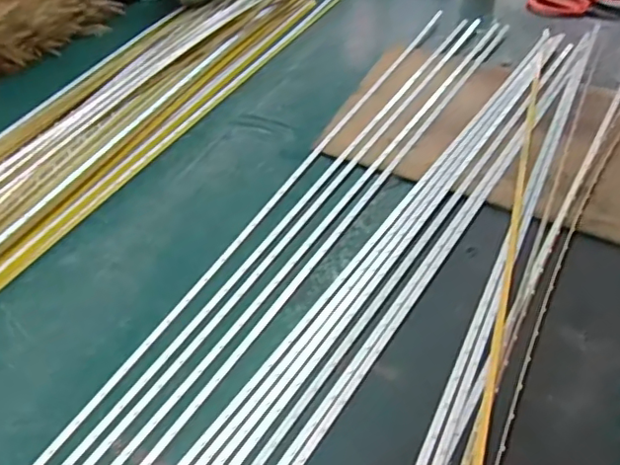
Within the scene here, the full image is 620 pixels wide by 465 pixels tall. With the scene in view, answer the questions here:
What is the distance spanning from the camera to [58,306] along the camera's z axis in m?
0.462

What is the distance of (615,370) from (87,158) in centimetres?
51.3

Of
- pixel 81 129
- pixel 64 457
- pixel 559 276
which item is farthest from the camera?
pixel 81 129

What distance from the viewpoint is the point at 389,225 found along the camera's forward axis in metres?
0.526

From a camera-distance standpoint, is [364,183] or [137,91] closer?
[364,183]

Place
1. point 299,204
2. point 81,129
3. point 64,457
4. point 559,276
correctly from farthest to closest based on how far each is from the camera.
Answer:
point 81,129 → point 299,204 → point 559,276 → point 64,457

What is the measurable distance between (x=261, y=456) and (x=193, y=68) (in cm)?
49.1

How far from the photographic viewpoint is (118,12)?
84.4cm

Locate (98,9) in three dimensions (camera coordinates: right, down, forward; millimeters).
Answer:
(-311, -328, 825)

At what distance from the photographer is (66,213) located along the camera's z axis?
536mm

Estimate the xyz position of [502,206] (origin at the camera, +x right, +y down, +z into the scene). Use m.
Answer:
(0.181, -0.024, 0.551)

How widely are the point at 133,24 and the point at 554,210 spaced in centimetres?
64.2

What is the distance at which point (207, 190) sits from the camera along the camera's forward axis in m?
0.566

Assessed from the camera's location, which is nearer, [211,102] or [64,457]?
[64,457]

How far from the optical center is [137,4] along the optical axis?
87.3 cm

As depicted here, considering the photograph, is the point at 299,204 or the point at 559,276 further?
the point at 299,204

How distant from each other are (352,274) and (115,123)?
0.326 metres

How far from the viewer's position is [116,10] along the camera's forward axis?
2.755ft

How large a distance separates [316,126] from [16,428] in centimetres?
42.1

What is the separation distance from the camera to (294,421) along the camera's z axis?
391 millimetres

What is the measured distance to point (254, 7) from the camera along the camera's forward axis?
823 mm

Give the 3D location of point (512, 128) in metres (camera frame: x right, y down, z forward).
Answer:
(0.215, -0.110, 0.625)

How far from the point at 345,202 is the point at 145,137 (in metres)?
0.236
